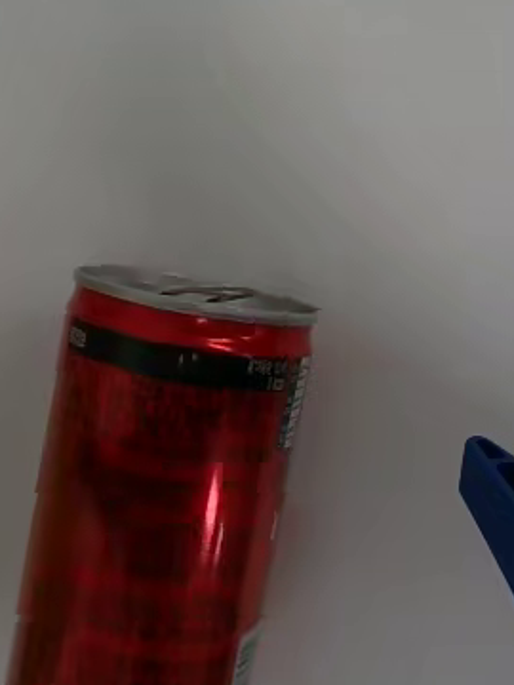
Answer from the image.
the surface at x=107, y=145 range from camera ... 7 inches.
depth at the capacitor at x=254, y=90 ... Not found.
